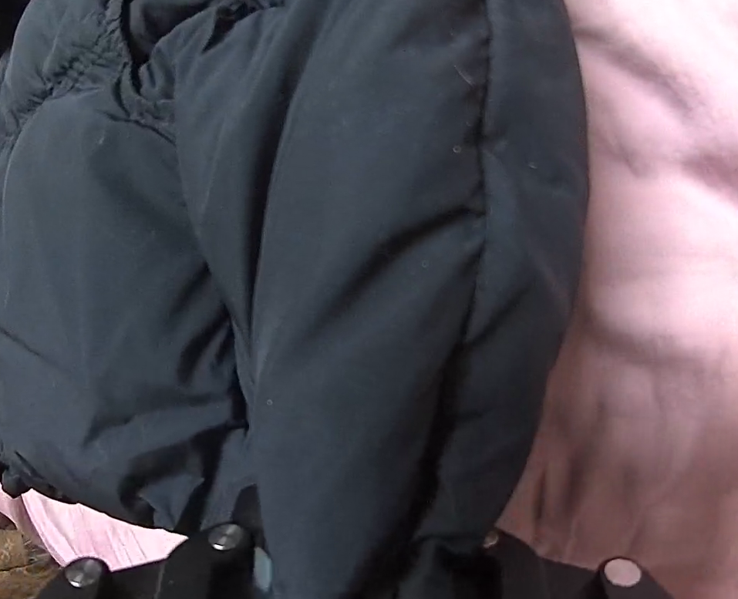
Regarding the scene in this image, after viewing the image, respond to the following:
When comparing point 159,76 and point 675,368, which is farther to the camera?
point 159,76

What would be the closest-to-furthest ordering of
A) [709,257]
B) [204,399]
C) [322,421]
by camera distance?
1. [322,421]
2. [709,257]
3. [204,399]

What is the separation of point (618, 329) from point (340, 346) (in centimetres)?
7.1

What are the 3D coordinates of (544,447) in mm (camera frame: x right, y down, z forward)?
(45, 38, 112)

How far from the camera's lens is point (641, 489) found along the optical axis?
3.86 inches

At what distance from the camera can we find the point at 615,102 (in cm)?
9.5

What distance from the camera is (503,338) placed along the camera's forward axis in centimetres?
6.9

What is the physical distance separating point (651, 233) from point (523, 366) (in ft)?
0.177

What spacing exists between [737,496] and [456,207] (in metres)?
0.102

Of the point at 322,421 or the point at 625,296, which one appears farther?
the point at 625,296

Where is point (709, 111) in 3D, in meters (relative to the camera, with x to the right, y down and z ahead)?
(0.078, -0.044, 0.082)

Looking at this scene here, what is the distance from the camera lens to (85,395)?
125mm

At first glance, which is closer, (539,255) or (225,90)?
(539,255)

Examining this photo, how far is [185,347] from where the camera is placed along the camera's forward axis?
11.9 centimetres

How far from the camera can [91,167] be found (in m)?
0.123

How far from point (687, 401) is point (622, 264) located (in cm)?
3.6

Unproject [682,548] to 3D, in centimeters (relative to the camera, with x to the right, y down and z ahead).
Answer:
(8.3, 6.4, 9.1)

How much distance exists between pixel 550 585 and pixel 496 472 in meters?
0.024

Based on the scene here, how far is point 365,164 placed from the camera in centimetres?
6.8

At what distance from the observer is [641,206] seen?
0.095 metres

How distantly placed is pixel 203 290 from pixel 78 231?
5.0 cm

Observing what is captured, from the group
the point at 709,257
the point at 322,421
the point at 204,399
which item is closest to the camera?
the point at 322,421

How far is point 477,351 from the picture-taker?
69mm
